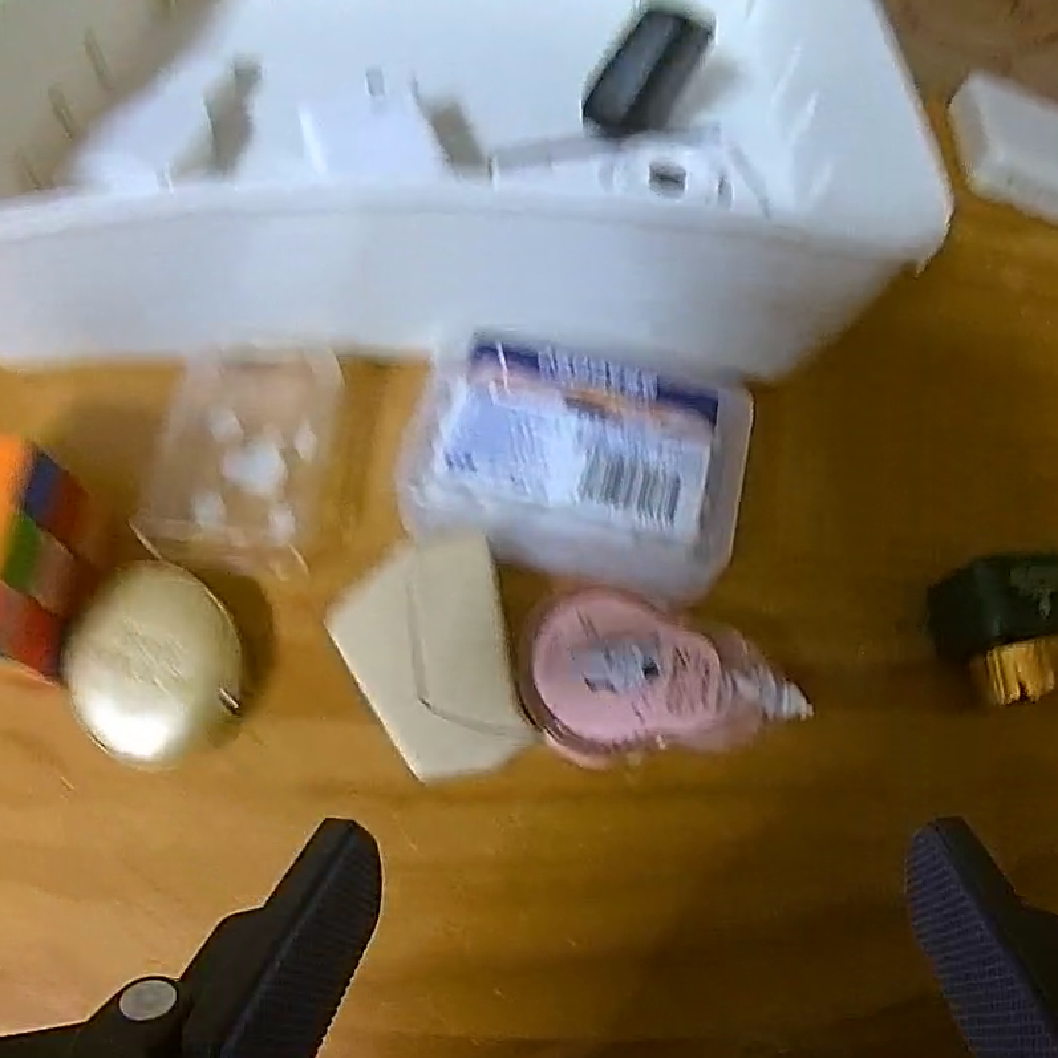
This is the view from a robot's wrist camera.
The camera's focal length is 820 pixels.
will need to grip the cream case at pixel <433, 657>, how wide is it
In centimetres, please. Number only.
4

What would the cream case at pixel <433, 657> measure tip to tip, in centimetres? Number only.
6

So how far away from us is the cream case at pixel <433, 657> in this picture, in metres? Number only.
0.19

